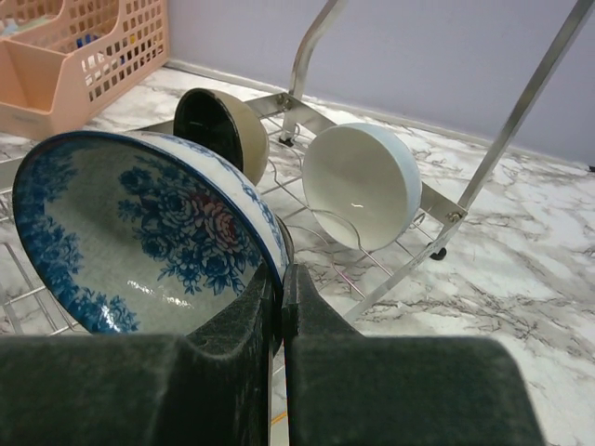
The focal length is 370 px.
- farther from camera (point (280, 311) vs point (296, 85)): point (296, 85)
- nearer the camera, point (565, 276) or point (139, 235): point (139, 235)
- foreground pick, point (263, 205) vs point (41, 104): point (263, 205)
